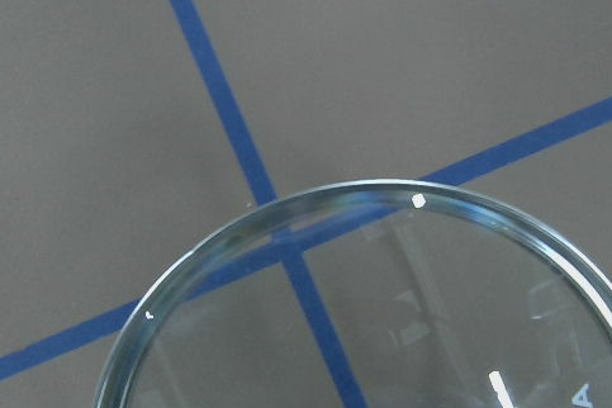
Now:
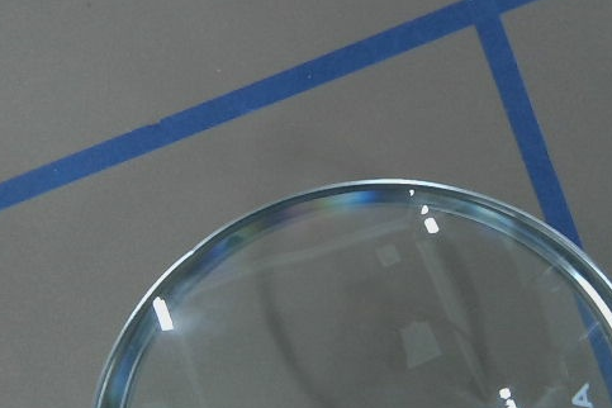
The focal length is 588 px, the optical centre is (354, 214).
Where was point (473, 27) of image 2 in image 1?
[281, 263]
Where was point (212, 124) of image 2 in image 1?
[67, 350]
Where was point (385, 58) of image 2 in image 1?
[210, 291]
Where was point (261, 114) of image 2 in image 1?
[108, 341]
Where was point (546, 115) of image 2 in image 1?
[347, 335]
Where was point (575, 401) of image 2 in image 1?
moved
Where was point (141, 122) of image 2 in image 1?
[9, 350]
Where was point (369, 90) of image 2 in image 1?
[197, 318]
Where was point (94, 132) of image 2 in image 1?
out of view
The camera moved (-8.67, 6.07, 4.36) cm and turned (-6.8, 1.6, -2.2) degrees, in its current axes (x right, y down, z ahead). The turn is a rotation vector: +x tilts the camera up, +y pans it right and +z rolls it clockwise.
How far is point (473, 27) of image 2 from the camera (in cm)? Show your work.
In image 1: (281, 263)
Lens distortion: small
With the camera's turn undone = (281, 263) rotated by (6.8, -1.6, 2.2) degrees = (264, 190)
Disparity in x = 264 − 473 = -209 px
Pixels from centre = 264 − 354 = -90 px
Depth = (focal length × move right − pixels from centre × move ahead) ÷ disparity = (588 × (-8.67) − (-90) × 4.36) ÷ (-209) = (-5097.96 − (-392.4)) ÷ (-209) = -4705.56 ÷ (-209) = 22.5 cm
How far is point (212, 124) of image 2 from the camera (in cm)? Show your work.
In image 1: (67, 350)
Lens distortion: small
With the camera's turn undone = (67, 350) rotated by (6.8, -1.6, 2.2) degrees = (48, 268)
Disparity in x = 48 − 212 = -164 px
Pixels from centre = 48 − 354 = -306 px
Depth = (focal length × move right − pixels from centre × move ahead) ÷ disparity = (588 × (-8.67) − (-306) × 4.36) ÷ (-164) = (-5097.96 − (-1334.16)) ÷ (-164) = -3763.8 ÷ (-164) = 23.0 cm
